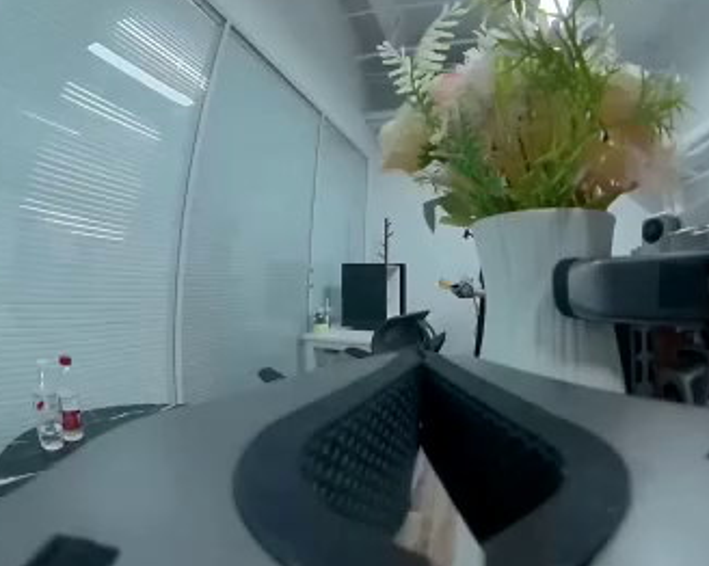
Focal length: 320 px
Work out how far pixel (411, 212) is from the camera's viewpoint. 3.30m.
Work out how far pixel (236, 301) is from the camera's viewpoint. 1.69m.
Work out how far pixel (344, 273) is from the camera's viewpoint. 2.43m.
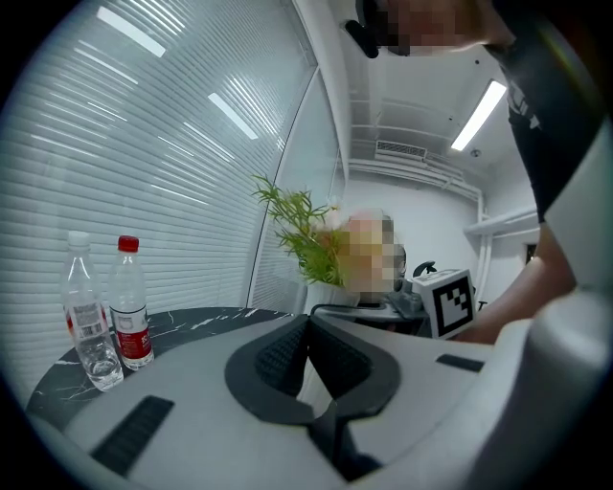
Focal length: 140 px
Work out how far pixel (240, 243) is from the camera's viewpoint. 0.60m.
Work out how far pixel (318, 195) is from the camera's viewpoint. 1.37m.
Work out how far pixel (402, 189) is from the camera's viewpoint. 2.64m.
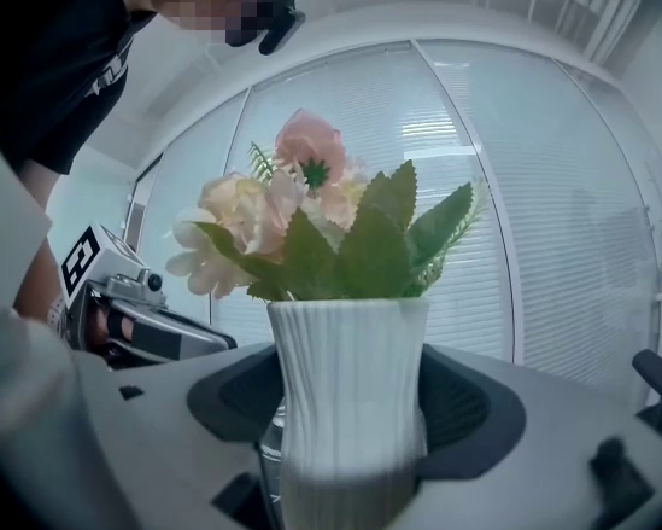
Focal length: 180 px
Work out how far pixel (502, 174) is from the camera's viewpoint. 0.40m.
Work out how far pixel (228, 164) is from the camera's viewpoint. 0.81m.
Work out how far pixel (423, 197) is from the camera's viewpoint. 0.50m.
